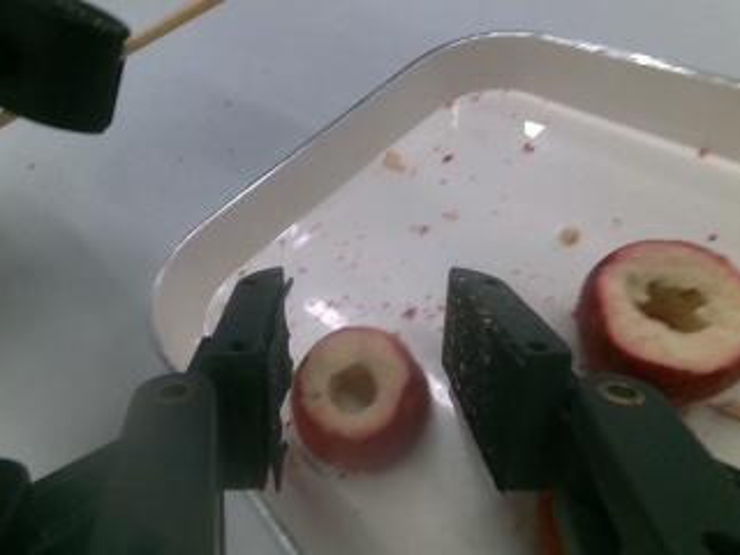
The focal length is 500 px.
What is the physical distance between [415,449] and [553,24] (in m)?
0.171

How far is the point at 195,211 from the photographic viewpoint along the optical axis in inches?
7.00

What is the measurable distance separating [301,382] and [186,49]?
22.5 centimetres

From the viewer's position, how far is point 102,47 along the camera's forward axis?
0.100 meters

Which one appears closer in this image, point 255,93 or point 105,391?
point 105,391

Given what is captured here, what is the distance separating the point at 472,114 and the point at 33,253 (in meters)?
0.172

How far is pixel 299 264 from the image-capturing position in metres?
0.148

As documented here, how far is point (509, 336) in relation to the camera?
0.074 m

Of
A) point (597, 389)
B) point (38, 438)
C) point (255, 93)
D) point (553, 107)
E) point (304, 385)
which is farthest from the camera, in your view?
point (255, 93)

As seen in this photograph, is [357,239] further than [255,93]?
No

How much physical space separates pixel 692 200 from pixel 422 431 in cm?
9.0

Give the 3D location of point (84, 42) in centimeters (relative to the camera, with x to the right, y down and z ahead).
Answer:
(-5.9, -4.8, 9.7)

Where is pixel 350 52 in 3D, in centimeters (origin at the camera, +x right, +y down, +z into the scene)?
(-0.9, -9.8, 21.9)

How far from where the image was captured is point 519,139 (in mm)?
160

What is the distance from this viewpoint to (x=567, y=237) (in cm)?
13.4

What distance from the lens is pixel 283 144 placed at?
0.190 m

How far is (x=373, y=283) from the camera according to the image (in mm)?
138
